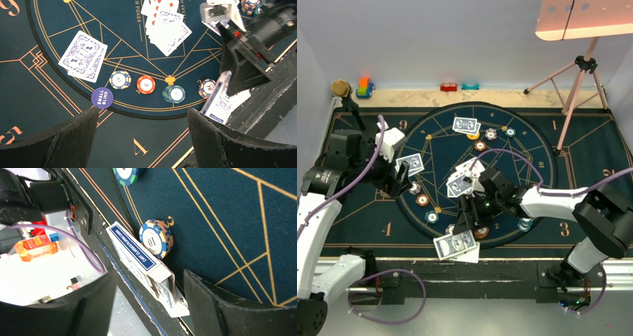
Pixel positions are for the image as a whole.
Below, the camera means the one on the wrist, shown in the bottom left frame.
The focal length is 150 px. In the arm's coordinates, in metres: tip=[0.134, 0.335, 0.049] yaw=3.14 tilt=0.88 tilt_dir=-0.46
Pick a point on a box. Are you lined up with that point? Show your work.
Box: pixel (140, 255)
Where the gripper would land, going straight down: (150, 280)
Offset right in the picture ≈ -0.020 m
Offset up in the picture ≈ 0.018 m
Picture right, in the arm's axes = (cos(yaw), sin(yaw)) = (cos(3.14), sin(3.14)) = (-1.000, 0.002)
Picture up, in the arm's axes = (-sin(yaw), cos(yaw)) = (-0.002, -1.000)
Move = offset right × picture right + offset up × picture up = -0.020 × (-1.000, 0.002) + 0.018 × (-0.002, -1.000) = (0.020, -0.018) m
New position = tip + move = (0.134, 0.335) + (0.020, -0.018) = (0.154, 0.317) m
Length of the move = √(0.020² + (-0.018)²) = 0.027 m
Lined up (within 0.02 m)? 0.027 ≥ 0.02, so no
